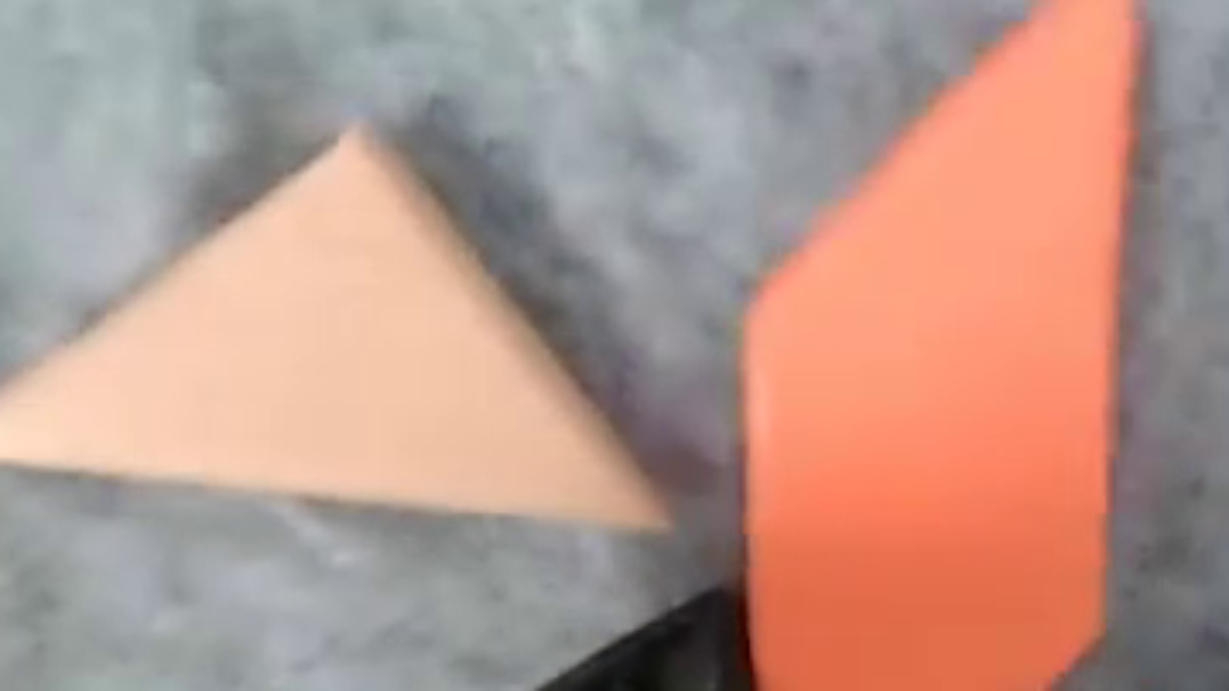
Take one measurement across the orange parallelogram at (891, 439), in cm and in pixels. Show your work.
True span ≈ 2.6 cm
Endpoints: (748, 430), (1110, 453)
Apparent span = √((1110 − 748)² + (453 − 430)²) = 363 px
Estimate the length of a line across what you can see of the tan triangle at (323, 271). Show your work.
True span ≈ 2.4 cm
Endpoints: (301, 495), (337, 145)
Apparent span = √((337 − 301)² + (495 − 145)²) = 352 px
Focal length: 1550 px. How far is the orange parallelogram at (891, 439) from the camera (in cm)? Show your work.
Distance from the camera = focal length × true span ÷ apparent span = 1550 × 2.6 ÷ 363 = 11.1 cm
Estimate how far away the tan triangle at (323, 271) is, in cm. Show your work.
Distance from the camera = focal length × true span ÷ apparent span = 1550 × 2.4 ÷ 352 = 10.6 cm
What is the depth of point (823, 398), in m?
0.108
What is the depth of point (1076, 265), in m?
0.106
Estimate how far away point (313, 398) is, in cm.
10.4
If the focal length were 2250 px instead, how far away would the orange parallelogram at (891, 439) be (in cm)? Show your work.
Distance from the camera = focal length × true span ÷ apparent span = 2250 × 2.6 ÷ 363 = 16.1 cm
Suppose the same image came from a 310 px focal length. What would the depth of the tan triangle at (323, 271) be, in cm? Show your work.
Distance from the camera = focal length × true span ÷ apparent span = 310 × 2.4 ÷ 352 = 2.1 cm
